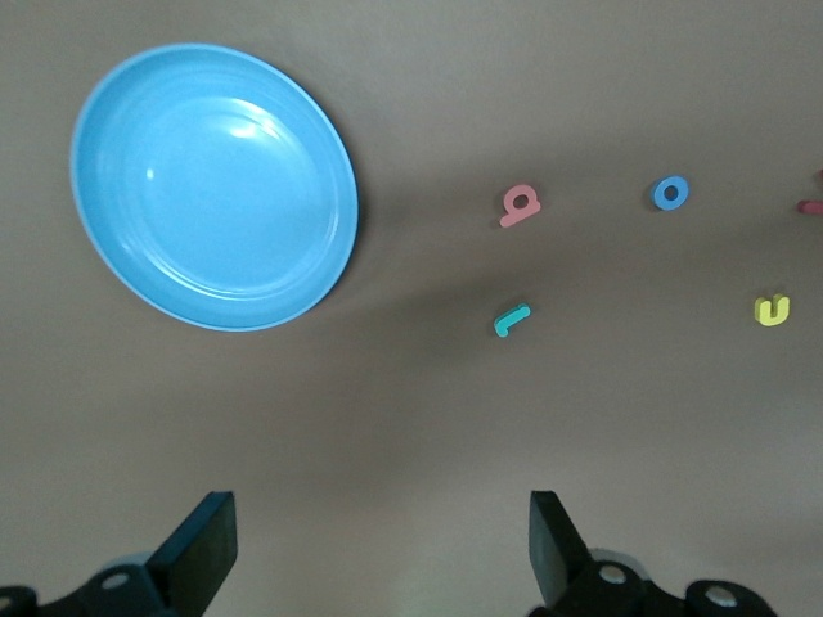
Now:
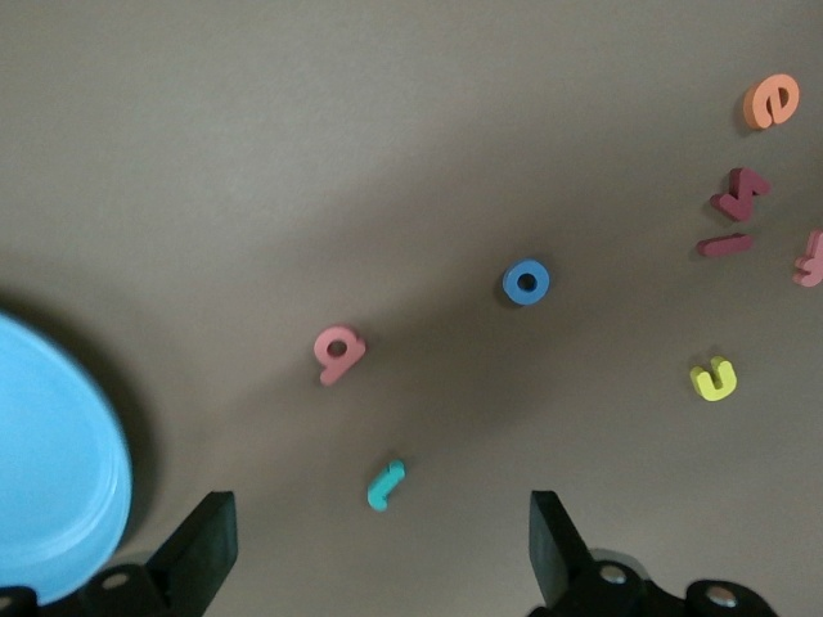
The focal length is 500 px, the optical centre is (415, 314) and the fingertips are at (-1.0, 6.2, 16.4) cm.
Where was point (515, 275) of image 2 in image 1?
[664, 185]
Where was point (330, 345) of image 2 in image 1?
[516, 197]
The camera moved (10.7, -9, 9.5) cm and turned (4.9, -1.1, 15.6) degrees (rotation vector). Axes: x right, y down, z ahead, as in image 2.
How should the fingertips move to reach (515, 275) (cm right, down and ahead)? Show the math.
In image 1: (664, 185)
Lens distortion: small
With the camera's turn undone = (664, 185) rotated by (-4.9, 1.1, -15.6) degrees = (632, 166)
Parallax in x = 632 - 515 = 117 px
Pixels from centre = 632 - 415 = 217 px
Depth = (focal length · move right - pixels from centre · move ahead) / parallax = (500 · 10.7 - 217 · 9.5) / 117 = (5350 - 2061.5) / 117 = 3288.5 / 117 = 28.1 cm
Right of the camera = (x - centre x) · depth / focal length = (515 - 415) · 28.1 / 500 = 5.6 cm
Down from the camera = (y - centre y) · depth / focal length = (275 - 314) · 28.1 / 500 = -2.2 cm
From the fingertips = (right, down, depth) - fingertips = (5.6, -2.2, 28.1) - (-1.0, 6.2, 16.4) = (6.6, -8.4, 11.7) cm
Between the fingers? no
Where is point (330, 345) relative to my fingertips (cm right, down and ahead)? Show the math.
In image 1: (516, 197)
Lens distortion: small
With the camera's turn undone = (516, 197) rotated by (-4.9, 1.1, -15.6) degrees = (495, 217)
Parallax in x = 495 - 330 = 165 px
Pixels from centre = 495 - 415 = 80 px
Depth = (focal length · move right - pixels from centre · move ahead) / parallax = (500 · 10.7 - 80 · 9.5) / 165 = (5350 - 760) / 165 = 4590 / 165 = 27.8 cm
Right of the camera = (x - centre x) · depth / focal length = (330 - 415) · 27.8 / 500 = -4.7 cm
Down from the camera = (y - centre y) · depth / focal length = (345 - 314) · 27.8 / 500 = 1.7 cm
From the fingertips = (right, down, depth) - fingertips = (-4.7, 1.7, 27.8) - (-1.0, 6.2, 16.4) = (-3.7, -4.5, 11.4) cm
Between the fingers? no
